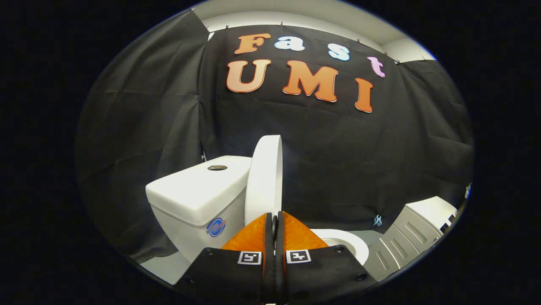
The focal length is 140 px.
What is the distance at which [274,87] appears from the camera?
896 millimetres

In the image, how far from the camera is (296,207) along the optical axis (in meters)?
1.122

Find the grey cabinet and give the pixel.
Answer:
(403, 239)

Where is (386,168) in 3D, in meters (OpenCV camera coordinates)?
(1.009, 0.109, 0.946)

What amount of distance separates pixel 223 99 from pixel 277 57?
1.923ft

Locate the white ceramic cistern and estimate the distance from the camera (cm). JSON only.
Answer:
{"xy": [199, 192], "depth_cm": 18.6}

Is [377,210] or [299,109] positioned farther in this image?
[377,210]

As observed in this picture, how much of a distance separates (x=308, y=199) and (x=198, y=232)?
105.2 cm

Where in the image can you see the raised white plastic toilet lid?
[265, 178]

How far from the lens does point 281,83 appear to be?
2.893 ft

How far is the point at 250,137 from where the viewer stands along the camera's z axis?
40.02 inches

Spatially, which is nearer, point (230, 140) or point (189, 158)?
point (189, 158)

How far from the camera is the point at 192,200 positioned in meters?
0.162

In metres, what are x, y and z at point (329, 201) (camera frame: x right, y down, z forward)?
(0.475, 0.422, 1.076)

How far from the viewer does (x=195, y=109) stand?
0.888 metres

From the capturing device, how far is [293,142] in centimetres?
98.9

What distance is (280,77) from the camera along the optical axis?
34.20 inches

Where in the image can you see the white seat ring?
(345, 241)

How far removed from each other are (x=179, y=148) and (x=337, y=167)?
3.872 feet

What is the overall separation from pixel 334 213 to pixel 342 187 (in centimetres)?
30.6
